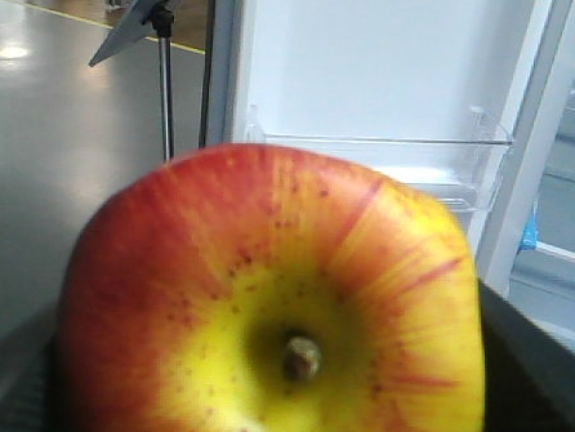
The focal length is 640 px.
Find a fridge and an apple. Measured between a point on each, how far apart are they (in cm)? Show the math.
Fridge: pixel (436, 29), depth ≈ 66.4 cm
Apple: pixel (270, 323), depth ≈ 9.2 cm
Difference across the image ≈ 22.7 cm
Depth difference = 66.4 − 9.2 = 57.2 cm
Straight-line distance = √(difference across the image² + depth difference²) = √(22.7² + 57.2²) = 61.5 cm
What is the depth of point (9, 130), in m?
3.161
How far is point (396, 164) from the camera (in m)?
0.718
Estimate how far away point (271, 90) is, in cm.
65.8
